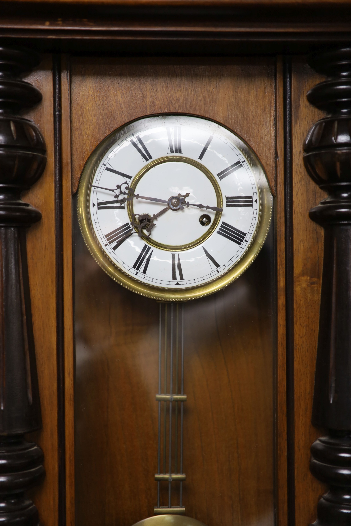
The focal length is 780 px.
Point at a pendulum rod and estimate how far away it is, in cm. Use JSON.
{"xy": [168, 398], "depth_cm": 75.7}
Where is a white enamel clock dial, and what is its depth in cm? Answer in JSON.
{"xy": [174, 206], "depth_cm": 74.0}
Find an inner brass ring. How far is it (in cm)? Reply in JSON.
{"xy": [208, 176], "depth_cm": 74.2}
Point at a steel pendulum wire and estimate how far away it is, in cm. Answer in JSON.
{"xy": [159, 410], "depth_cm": 75.8}
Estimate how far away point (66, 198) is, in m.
0.74
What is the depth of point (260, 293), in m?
0.76
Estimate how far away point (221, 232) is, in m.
0.74
